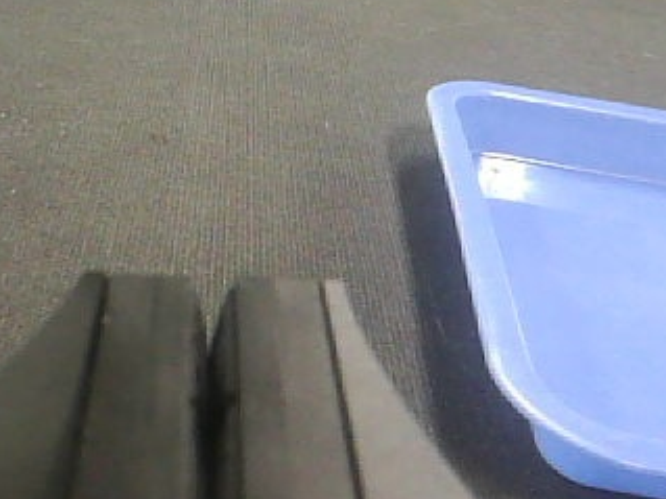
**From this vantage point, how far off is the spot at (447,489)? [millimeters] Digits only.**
87

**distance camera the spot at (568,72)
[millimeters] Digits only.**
679

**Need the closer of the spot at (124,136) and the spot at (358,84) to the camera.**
spot at (124,136)

